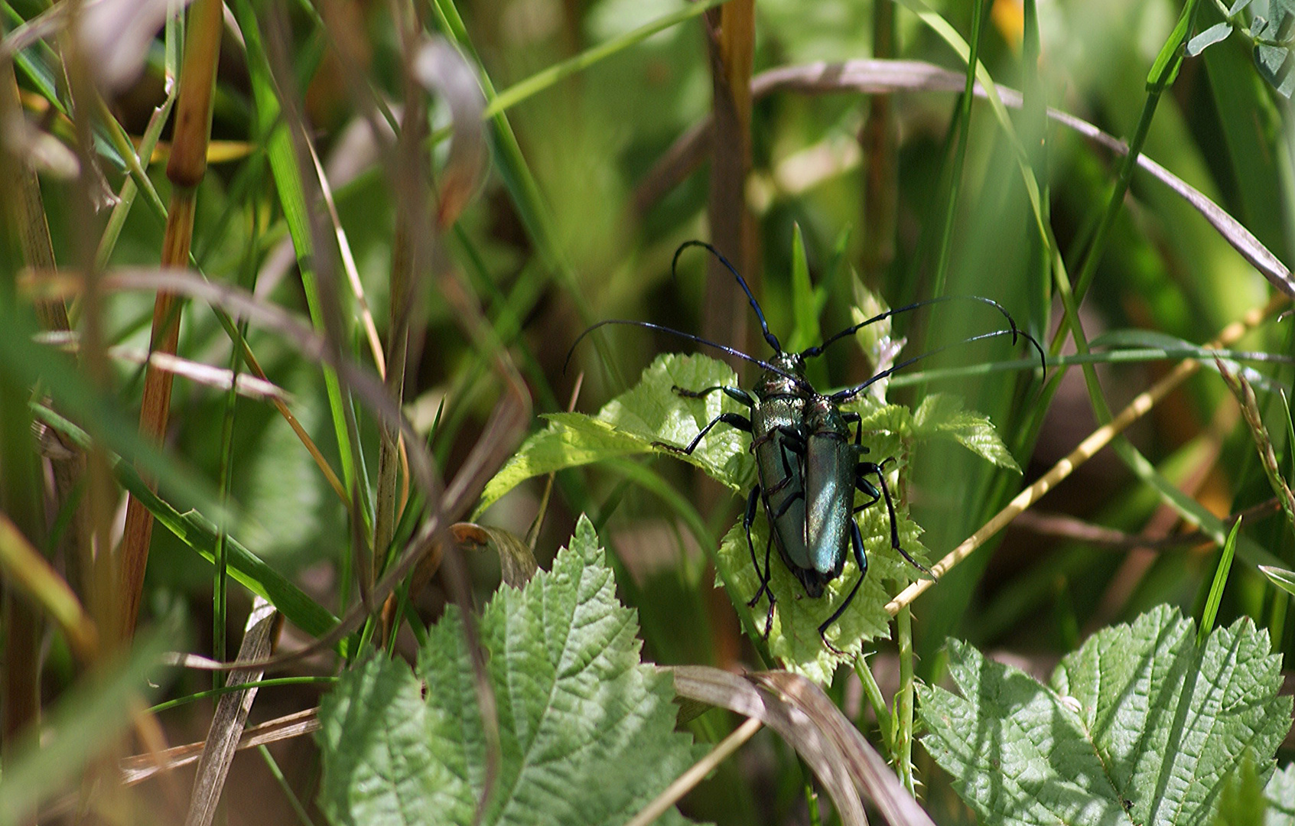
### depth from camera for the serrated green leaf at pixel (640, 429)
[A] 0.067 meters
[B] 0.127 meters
[B]

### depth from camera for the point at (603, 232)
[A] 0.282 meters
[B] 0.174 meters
[B]

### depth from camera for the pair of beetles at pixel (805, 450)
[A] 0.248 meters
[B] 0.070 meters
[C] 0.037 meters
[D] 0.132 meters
[D]

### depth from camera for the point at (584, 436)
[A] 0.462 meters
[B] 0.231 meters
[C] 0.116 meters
[C]

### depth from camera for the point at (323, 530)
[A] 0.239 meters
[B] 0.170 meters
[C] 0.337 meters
[B]

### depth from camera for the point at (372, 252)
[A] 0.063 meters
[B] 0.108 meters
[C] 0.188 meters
[C]

